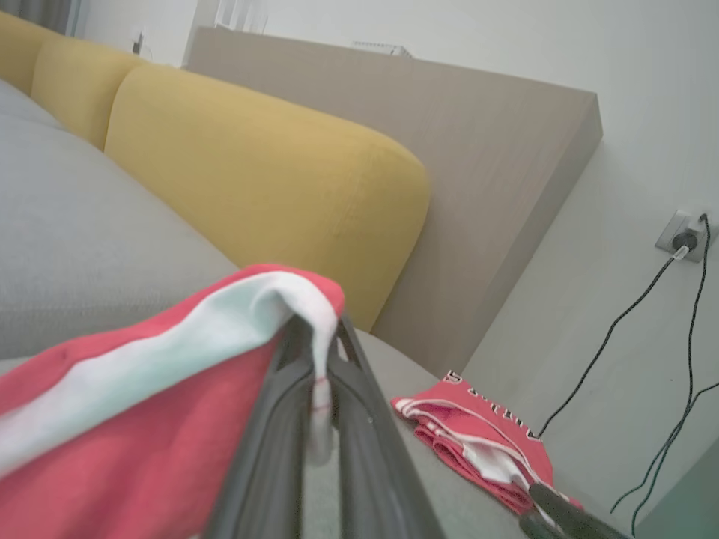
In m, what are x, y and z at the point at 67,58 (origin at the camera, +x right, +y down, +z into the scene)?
(-1.271, -0.930, 1.453)

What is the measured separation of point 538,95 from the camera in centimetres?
76.4

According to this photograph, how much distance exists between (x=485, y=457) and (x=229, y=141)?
771 mm

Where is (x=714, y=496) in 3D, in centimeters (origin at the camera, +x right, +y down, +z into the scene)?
(69.1, 44.2, 72.3)

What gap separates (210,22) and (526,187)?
1.48 meters

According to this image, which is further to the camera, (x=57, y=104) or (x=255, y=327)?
(x=57, y=104)

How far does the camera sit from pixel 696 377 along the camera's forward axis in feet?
2.67

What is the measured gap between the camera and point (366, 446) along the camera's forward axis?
0.202 ft

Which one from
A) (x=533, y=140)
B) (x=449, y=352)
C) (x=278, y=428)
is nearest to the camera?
(x=278, y=428)

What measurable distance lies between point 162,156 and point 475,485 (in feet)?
3.42

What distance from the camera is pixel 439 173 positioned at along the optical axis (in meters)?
0.87

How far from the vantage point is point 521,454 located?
1.193ft

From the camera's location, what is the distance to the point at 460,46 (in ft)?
3.74

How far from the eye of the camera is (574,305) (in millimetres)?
948

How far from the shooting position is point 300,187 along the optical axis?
0.68m

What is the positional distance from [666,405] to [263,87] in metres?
1.40

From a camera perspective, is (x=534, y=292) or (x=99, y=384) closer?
(x=99, y=384)

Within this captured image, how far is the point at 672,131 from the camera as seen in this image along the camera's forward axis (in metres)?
0.87

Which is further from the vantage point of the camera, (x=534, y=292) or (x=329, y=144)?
(x=534, y=292)

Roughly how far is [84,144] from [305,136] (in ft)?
2.70

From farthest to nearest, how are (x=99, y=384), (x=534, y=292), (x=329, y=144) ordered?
(x=534, y=292), (x=329, y=144), (x=99, y=384)

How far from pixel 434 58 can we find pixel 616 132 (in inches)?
22.17

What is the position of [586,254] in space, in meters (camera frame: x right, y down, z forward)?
(0.544, -0.034, 0.939)
